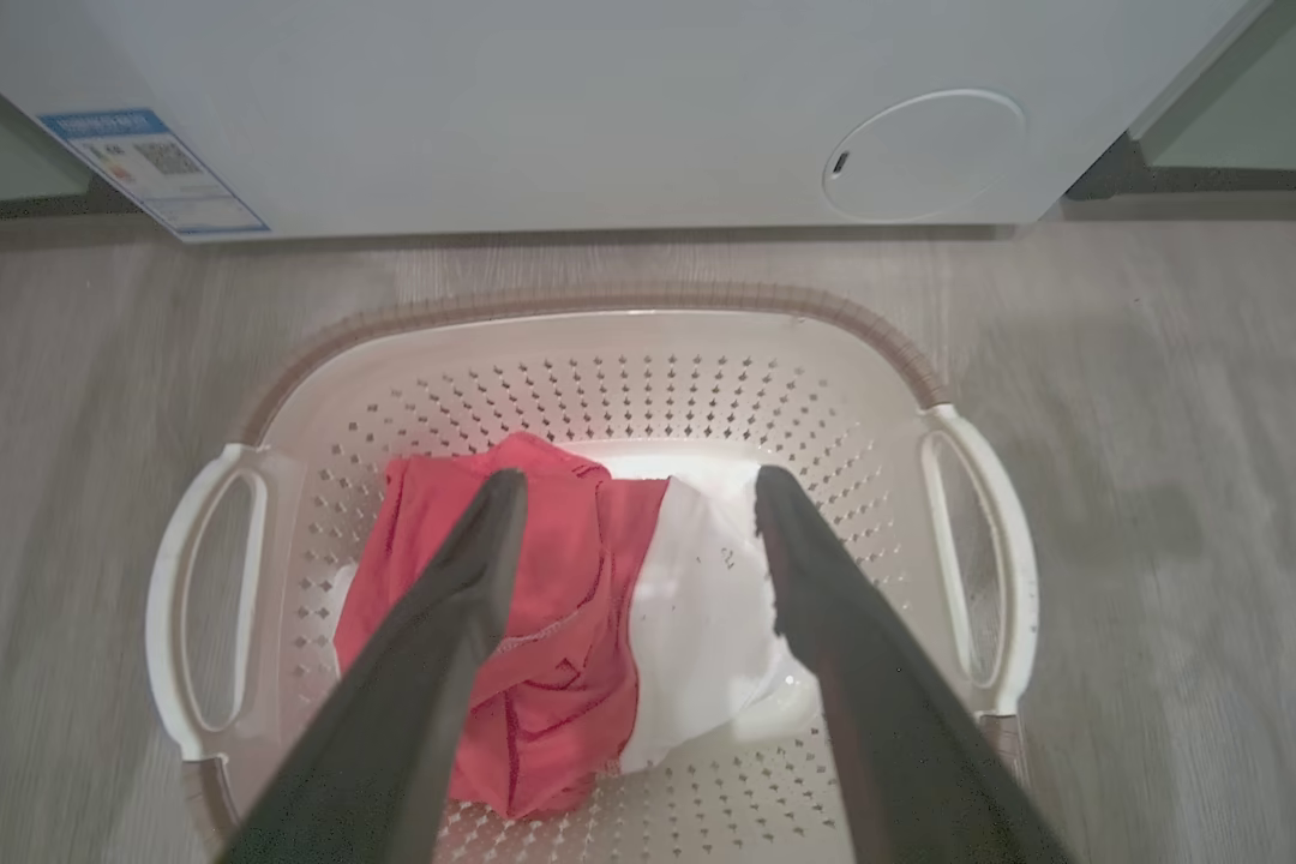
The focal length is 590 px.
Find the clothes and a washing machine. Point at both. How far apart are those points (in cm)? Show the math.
Clothes: at (543, 601), depth ≈ 28.0 cm
Washing machine: at (493, 96), depth ≈ 29.8 cm
Offset in the image plane ≈ 25.2 cm
Depth offset = 29.8 − 28.0 = 1.8 cm
Straight-line distance = √(offset in the image plane² + depth offset²) = √(25.2² + 1.8²) = 25.3 cm
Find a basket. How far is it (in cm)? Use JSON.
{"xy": [616, 301], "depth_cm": 27.1}
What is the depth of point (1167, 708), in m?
0.35
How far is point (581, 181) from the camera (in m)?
0.36
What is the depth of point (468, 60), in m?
0.28
